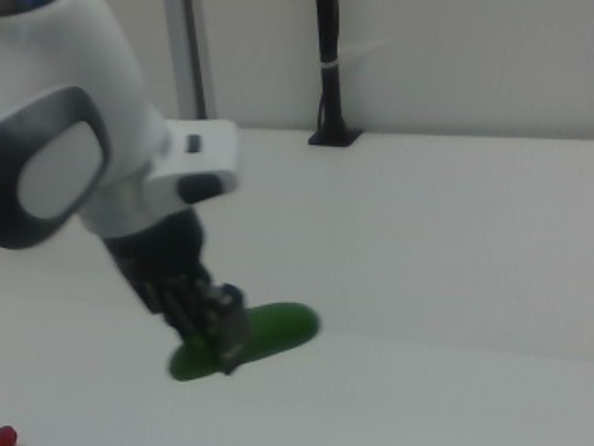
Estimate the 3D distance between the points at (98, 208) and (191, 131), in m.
0.089
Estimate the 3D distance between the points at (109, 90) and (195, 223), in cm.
14.3
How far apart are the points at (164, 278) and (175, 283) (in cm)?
2.8
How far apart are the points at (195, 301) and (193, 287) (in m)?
0.018
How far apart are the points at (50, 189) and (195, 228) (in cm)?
16.6
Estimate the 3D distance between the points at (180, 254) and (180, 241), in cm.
1.1
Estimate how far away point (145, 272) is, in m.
0.833
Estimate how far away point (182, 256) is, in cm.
83.1
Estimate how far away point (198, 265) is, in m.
0.845
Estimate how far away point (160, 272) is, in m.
0.833
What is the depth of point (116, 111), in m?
0.736
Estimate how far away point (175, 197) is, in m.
0.784
